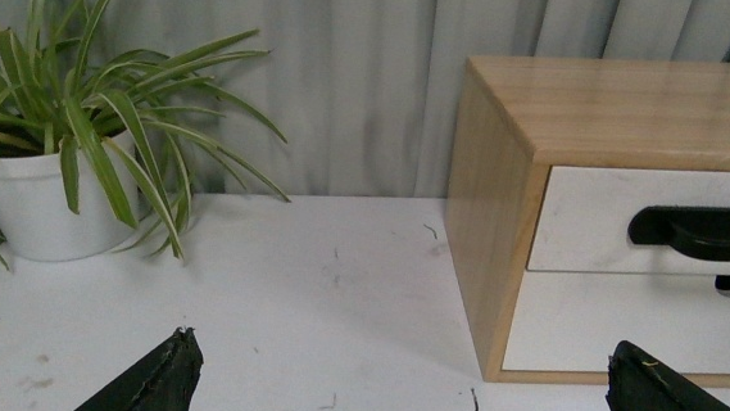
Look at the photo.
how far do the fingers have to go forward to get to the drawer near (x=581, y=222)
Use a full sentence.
Moving straight along its axis, the tool tip reaches the level of the drawer near (x=581, y=222) after 0.220 m.
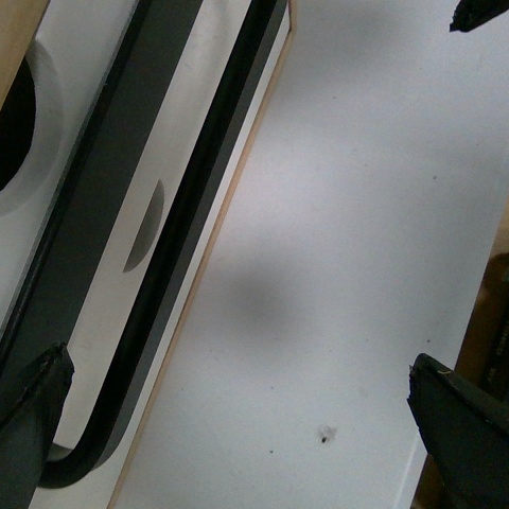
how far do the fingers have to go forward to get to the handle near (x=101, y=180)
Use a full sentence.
Moving straight along its axis, the tool tip reaches the level of the handle near (x=101, y=180) after 0.035 m.
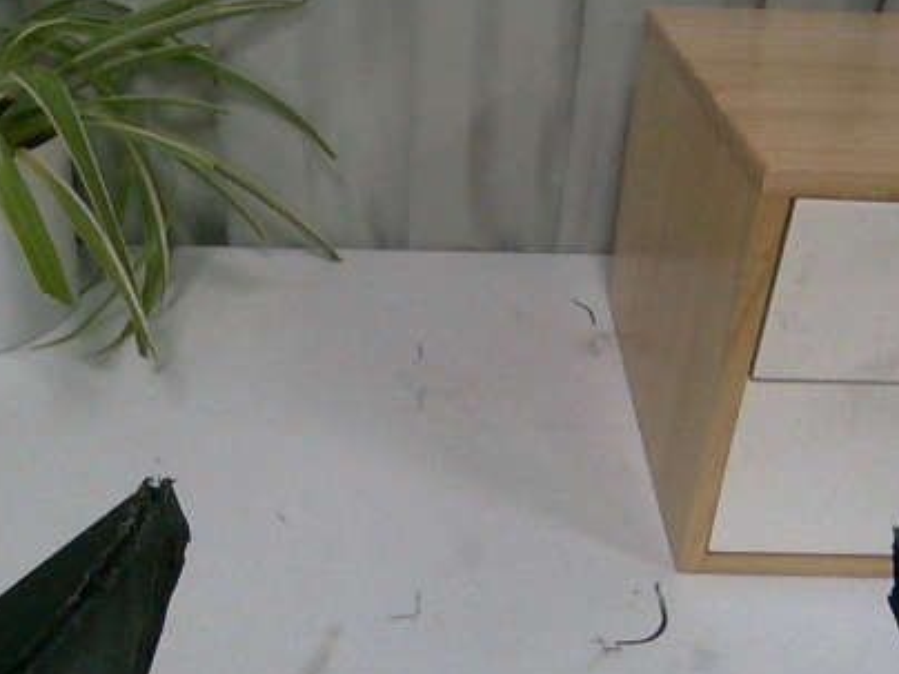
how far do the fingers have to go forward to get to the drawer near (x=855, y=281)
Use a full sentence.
Moving straight along its axis, the tool tip reaches the level of the drawer near (x=855, y=281) after 0.220 m.
